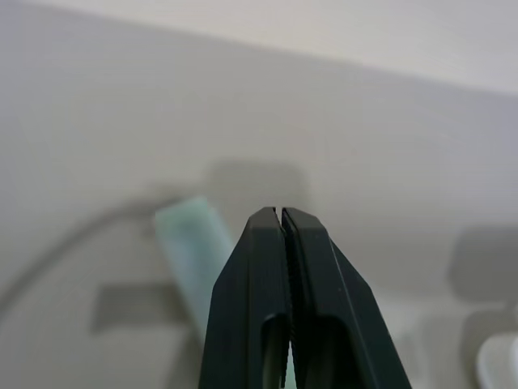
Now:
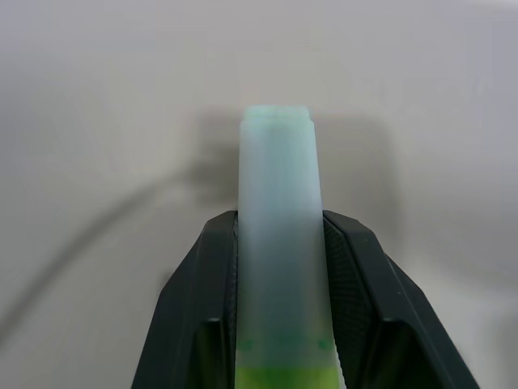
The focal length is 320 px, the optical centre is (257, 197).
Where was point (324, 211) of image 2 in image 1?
moved
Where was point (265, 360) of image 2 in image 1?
out of view
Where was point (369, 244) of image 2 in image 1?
on the gripper
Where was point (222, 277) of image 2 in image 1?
on the gripper
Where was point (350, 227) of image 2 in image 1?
on the gripper
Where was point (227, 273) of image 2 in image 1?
on the gripper
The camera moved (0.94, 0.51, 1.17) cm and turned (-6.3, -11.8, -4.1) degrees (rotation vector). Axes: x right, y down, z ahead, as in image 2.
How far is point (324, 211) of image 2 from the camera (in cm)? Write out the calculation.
Match in image 1: it moved, so can't triangulate
Depth ≈ 9.5 cm
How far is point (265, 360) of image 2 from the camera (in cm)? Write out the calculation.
Match in image 1: out of view, so can't triangulate
Depth ≈ 7.6 cm
